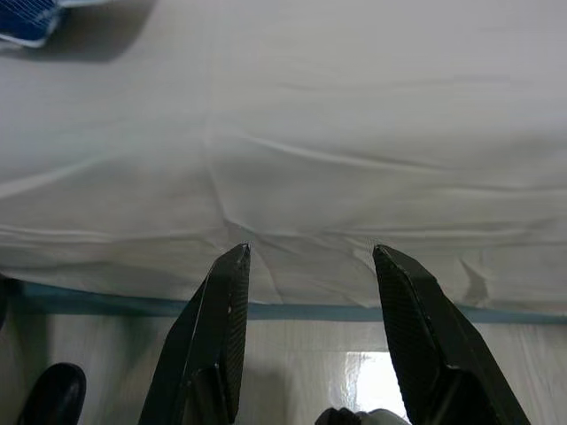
Q: Please compare the point at (310, 326) and the point at (467, 144) and say which is nearer to the camera. Tell me briefly.
A: Pretty sure it's the point at (467, 144).
Q: Please compare the point at (422, 311) and the point at (79, 36) and say which is nearer to the camera. Tell me briefly.
A: Pretty sure it's the point at (422, 311).
Q: In three-dimensional space, how far apart are the point at (319, 44) and the point at (324, 54)? Tell me briefly.
A: Approximately 0.006 m.
Q: I need to know if the point at (187, 174) is closer than 0.2 m to the camera.
A: Yep
Q: Looking at this photo, what's the depth of the point at (324, 54)? Tell me briefly.
A: It's roughly 0.170 m from the lens.
Q: Kindly provide the distance between the point at (422, 311) and the point at (187, 174). Tell me briefly.
A: Estimated: 0.126 m.
